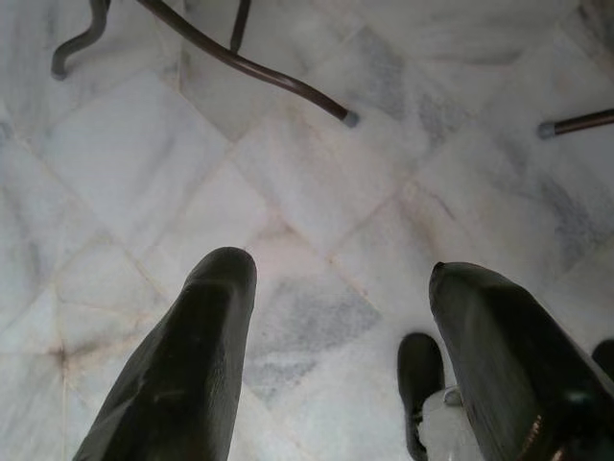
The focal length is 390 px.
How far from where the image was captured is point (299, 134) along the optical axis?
71.9 centimetres

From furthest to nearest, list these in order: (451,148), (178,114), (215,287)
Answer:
(178,114)
(451,148)
(215,287)

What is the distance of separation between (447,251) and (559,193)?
0.207 meters

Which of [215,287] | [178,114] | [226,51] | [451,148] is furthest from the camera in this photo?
[178,114]

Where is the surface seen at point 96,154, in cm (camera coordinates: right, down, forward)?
(-45.7, -16.0, 79.5)

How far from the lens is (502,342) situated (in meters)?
0.067

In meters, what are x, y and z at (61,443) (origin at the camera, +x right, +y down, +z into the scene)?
(-0.469, 0.386, 0.705)

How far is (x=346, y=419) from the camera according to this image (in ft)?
2.084

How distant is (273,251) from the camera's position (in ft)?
2.273

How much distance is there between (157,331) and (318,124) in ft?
2.251

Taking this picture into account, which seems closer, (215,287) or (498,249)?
(215,287)

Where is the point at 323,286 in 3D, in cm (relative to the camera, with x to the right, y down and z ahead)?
(1.1, 9.5, 67.2)

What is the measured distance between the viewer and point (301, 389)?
0.652 m

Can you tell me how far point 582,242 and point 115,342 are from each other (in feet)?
2.717

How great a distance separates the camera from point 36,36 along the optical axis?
863mm

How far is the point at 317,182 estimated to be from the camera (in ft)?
2.300

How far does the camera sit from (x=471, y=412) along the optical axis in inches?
3.19

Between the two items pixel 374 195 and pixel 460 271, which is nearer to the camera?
pixel 460 271

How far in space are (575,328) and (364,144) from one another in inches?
17.80

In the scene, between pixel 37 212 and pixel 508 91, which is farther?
pixel 37 212

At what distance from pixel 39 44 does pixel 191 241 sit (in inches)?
23.72

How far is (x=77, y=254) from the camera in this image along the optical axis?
75.4 cm

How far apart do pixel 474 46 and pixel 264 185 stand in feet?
1.518
